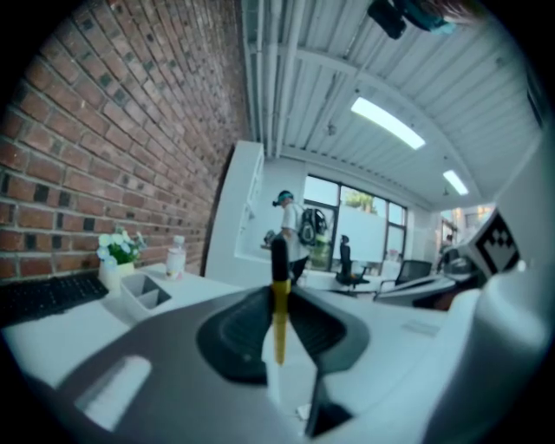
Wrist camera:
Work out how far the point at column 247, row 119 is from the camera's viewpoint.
Approximately 1.40 m.

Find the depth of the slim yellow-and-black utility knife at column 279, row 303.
Approximately 0.10 m.

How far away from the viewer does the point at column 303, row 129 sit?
Approximately 2.02 m.

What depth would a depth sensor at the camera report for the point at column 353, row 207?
Approximately 2.94 m.

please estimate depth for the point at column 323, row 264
Approximately 2.78 m.

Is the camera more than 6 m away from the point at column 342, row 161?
No.

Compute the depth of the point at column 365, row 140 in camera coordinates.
Approximately 1.86 m.

